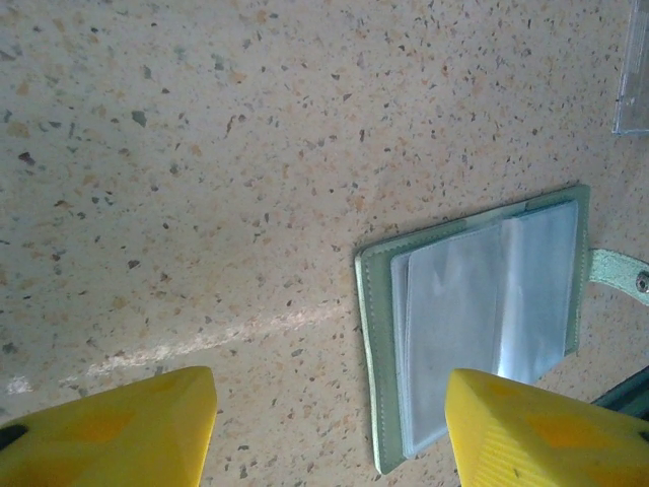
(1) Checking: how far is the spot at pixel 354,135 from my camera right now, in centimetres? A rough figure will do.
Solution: About 14 cm.
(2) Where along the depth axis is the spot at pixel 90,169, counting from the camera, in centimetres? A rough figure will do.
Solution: Maybe 10 cm.
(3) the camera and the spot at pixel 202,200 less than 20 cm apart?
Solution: Yes
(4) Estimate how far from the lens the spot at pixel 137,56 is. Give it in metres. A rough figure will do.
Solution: Roughly 0.10 m from the viewpoint.
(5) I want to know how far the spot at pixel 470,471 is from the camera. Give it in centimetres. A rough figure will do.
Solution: 8 cm from the camera.
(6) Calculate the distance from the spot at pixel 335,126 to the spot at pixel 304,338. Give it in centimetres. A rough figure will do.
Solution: About 8 cm, straight-line.
